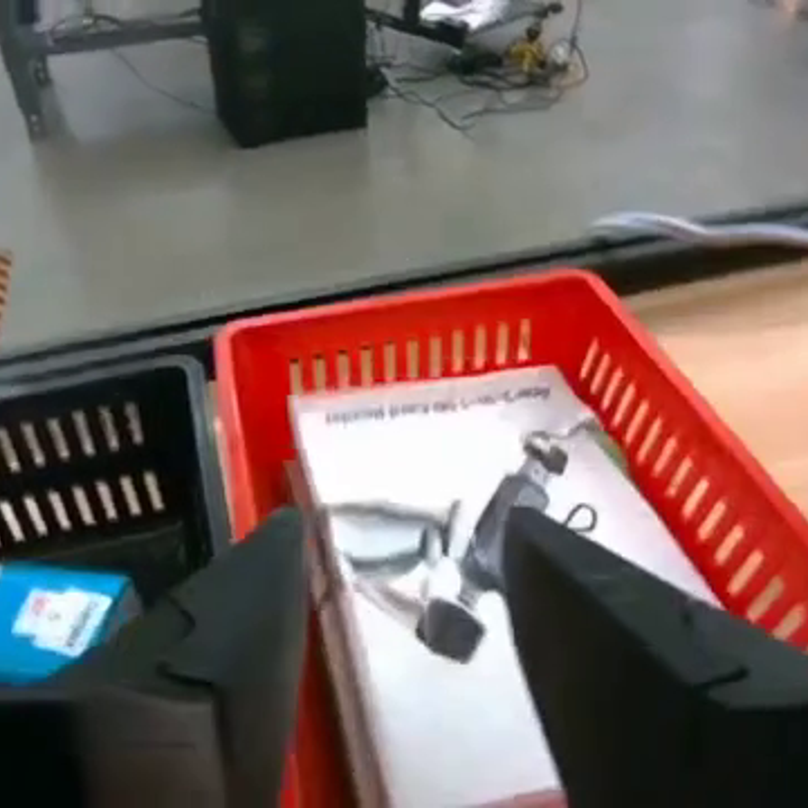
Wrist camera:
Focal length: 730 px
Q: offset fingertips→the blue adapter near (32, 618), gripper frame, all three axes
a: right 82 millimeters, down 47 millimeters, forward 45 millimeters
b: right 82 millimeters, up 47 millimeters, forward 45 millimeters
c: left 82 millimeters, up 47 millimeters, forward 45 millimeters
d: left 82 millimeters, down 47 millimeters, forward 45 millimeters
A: d: left 82 millimeters, down 47 millimeters, forward 45 millimeters
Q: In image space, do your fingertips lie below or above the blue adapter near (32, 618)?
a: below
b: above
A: b: above
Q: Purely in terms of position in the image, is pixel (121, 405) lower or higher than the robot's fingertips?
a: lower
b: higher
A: b: higher
